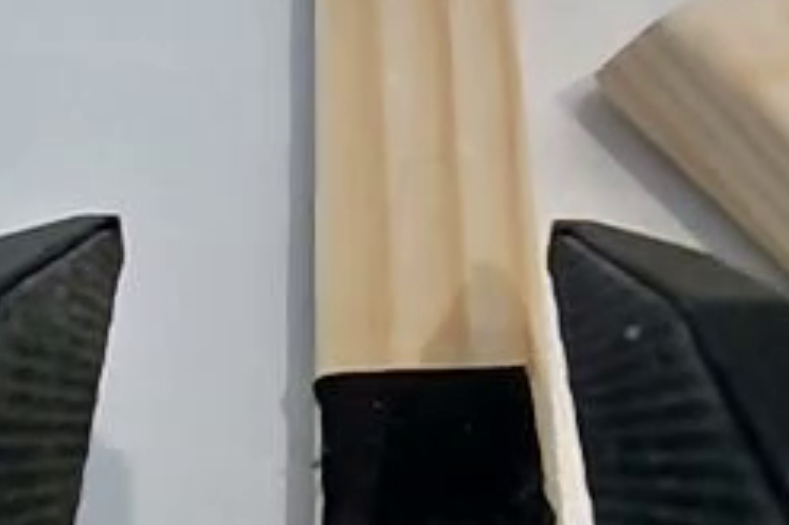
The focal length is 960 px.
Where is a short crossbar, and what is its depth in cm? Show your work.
Pixel: (418, 116)
Opposite edges: (314, 103), (521, 98)
Apparent span = sqrt((521 - 314)**2 + (103 - 98)**2) = 207 px
Physical span ~ 2.8 cm
Distance = focal length * physical span / apparent span = 960 * 2.8 / 207 = 13.0 cm
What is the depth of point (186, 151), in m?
0.138
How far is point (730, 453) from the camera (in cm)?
6.1
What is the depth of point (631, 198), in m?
0.134
